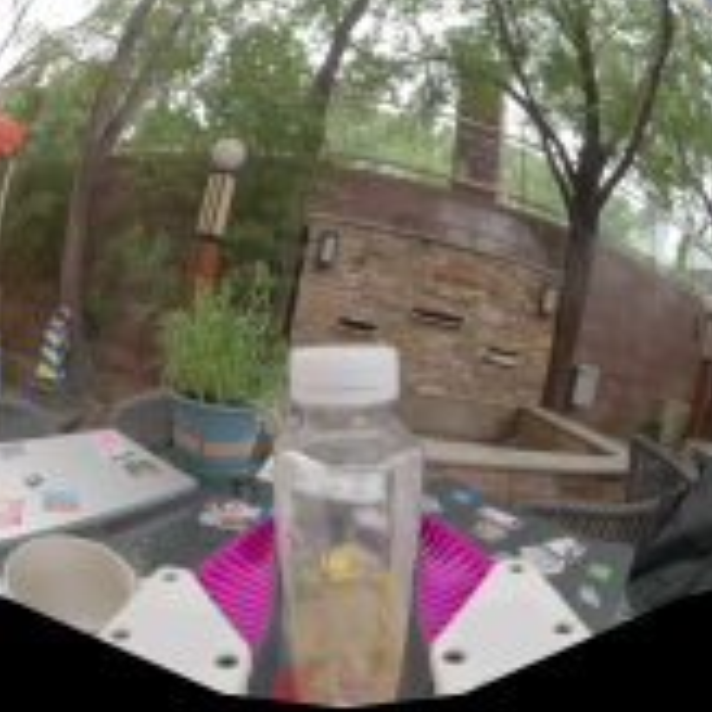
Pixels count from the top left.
Query: What's the depth of the spot at (x=128, y=141) in this frame? In centimetres, please. Round it. Just the number.
Result: 227
Query: Camera-to-patterned outdoor table at (x=553, y=540) range? In centimetres, please. Round it. Just the number.
Result: 40
Query: If I'm looking through this camera, how far away is the stone wall at (x=445, y=314)? In centimetres, please. Round it. Just the number.
Result: 310
Query: Camera distance of the spot at (x=84, y=314)? In centimetres, please. Round it. Just the number.
Result: 252
Query: In this image, which is closer: the potted plant at (x=214, y=366) or the pale cup at (x=62, y=579)?
Result: pale cup
Query: In terms of depth, which comes first from the camera: the silver laptop at (x=54, y=479) or the spot at (x=249, y=67)?
Result: silver laptop at (x=54, y=479)
